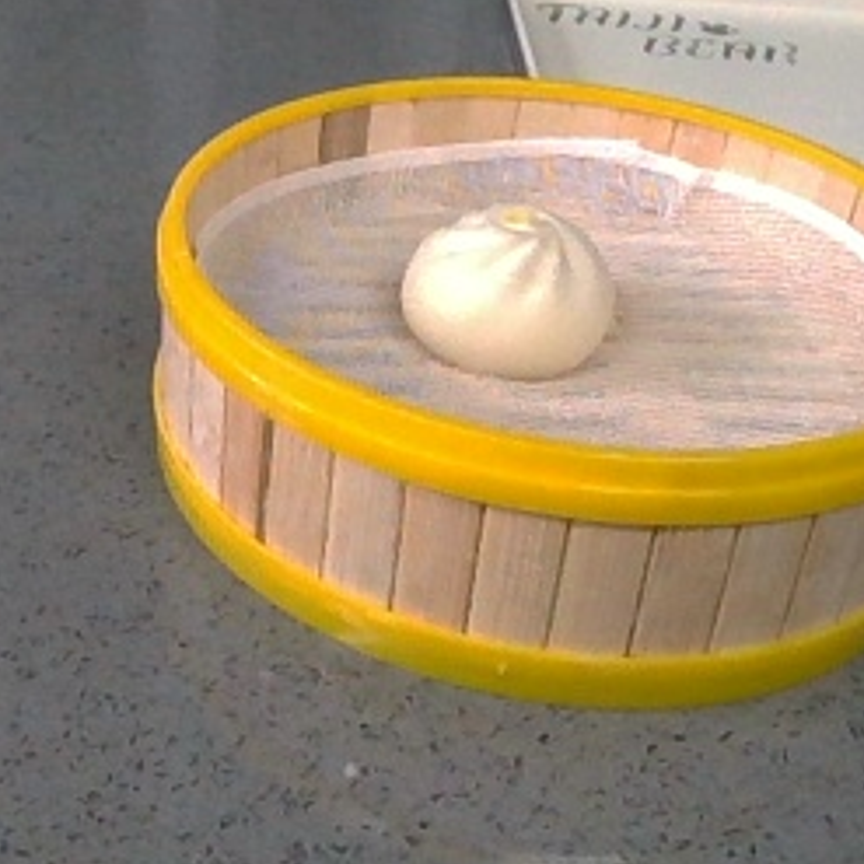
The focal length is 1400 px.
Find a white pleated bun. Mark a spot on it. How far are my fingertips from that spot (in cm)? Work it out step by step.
Where the fingertips would meet: at (386, 682), depth ≈ 10.2 cm
White pleated bun: at (512, 288), depth ≈ 36.8 cm
Ahead = object depth − fingertip depth = 36.8 − 10.2 = 26.6 cm
Right of the fingertips ≈ 5.7 cm
Down from the fingertips ≈ -4.8 cm
Straight-line distance = √(ahead² + right² + down²) = √(26.6² + 5.7² + (-4.8)²) = 27.6 cm
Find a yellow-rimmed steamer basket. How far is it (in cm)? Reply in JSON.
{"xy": [547, 540], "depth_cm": 29.4}
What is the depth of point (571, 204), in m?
0.467
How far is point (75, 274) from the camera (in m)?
0.479
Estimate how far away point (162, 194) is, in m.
0.534
